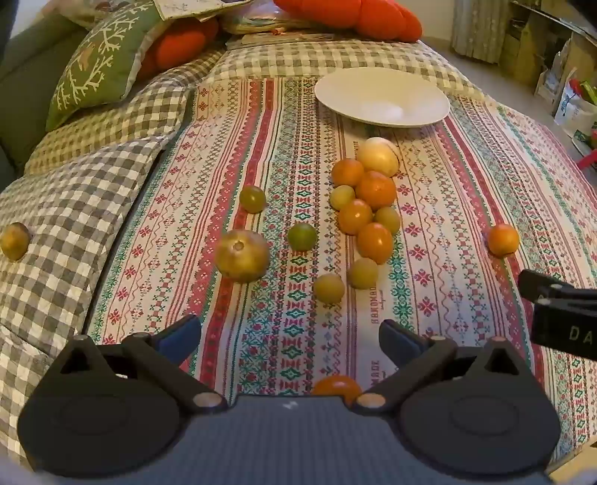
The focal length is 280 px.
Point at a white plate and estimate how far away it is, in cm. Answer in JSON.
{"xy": [383, 97], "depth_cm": 37.0}
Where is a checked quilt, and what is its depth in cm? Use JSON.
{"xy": [67, 209], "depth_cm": 26.0}
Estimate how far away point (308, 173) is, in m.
0.308
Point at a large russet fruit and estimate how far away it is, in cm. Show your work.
Location: (241, 260)
Endpoints: (214, 256), (269, 256)
Size in the image = 269 - 214 = 55 px
Physical size ≈ 4.7 cm
Distance = focal length · physical size / size in the image = 280 · 4.7 / 55 = 23.9 cm
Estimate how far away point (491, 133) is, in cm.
33.4
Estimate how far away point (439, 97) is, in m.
0.321
